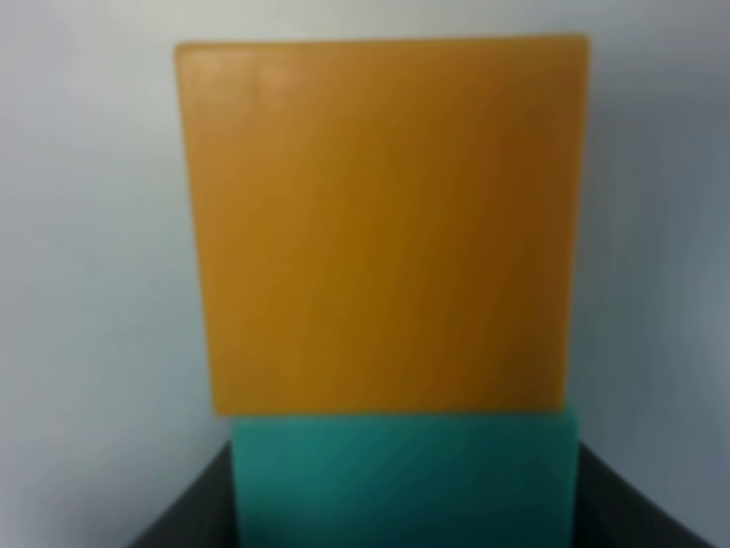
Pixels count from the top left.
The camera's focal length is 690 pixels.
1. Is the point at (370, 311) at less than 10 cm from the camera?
yes
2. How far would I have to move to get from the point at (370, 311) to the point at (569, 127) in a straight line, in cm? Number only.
3.1
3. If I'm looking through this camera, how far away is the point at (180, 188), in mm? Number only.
110
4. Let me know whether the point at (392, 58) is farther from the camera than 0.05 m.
yes
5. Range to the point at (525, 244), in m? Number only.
0.082
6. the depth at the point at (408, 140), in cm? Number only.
7.8
